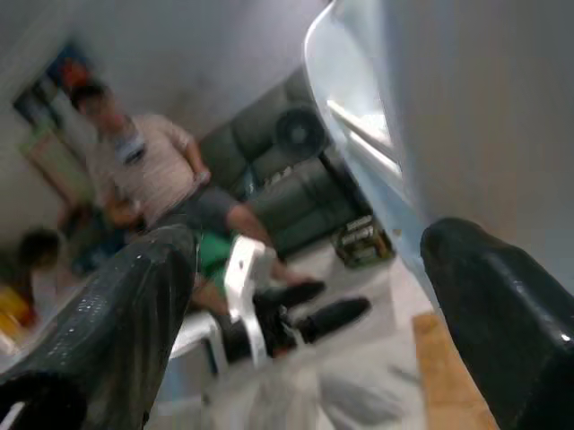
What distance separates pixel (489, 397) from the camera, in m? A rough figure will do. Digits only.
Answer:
0.07
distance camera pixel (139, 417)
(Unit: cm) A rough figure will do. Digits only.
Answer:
7
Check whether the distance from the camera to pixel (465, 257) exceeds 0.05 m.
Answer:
yes
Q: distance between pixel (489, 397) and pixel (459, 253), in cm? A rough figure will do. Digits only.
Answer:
3
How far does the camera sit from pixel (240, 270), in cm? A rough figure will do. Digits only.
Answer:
33
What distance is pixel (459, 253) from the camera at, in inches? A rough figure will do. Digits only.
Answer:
3
